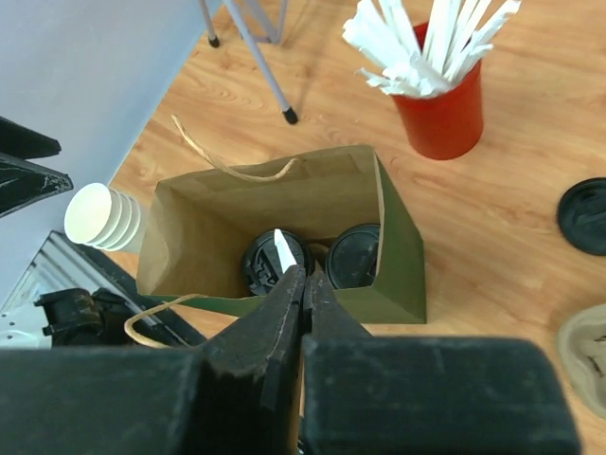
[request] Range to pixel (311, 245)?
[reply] 53 centimeters
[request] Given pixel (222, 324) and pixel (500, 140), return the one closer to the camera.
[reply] pixel (500, 140)
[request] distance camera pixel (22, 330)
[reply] 54 centimeters
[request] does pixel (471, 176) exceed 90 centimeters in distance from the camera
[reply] nope
